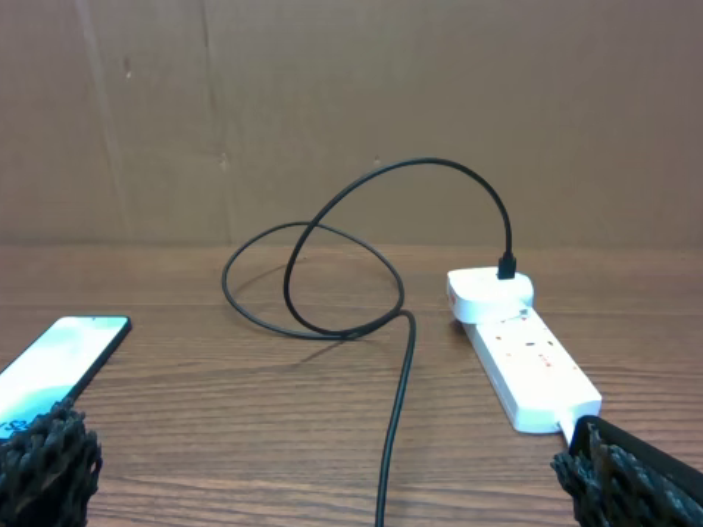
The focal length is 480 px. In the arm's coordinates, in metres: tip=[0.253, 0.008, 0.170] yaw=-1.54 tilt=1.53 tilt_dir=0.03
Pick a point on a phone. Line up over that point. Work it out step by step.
Phone: pixel (50, 373)
Spot straight below the gripper: below the picture
Gap right in the picture ≈ -0.241 m
Gap up in the picture ≈ 0.236 m
Picture right, in the arm's axes = (cos(yaw), sin(yaw)) = (cos(-1.54), sin(-1.54)) = (0.031, -1.000)
Picture up, in the arm's axes = (-sin(yaw), cos(yaw)) = (1.000, 0.031)
Move = gap right × picture right + gap up × picture up = -0.241 × (0.031, -1.000) + 0.236 × (1.000, 0.031) = (0.229, 0.248) m
Goal = tip + move = (0.253, 0.008) + (0.229, 0.248) = (0.482, 0.256) m
Length of the move = √(0.229² + 0.248²) = 0.338 m
Lined up before the move (within 0.02 m)? 0.338 ≥ 0.02, so no
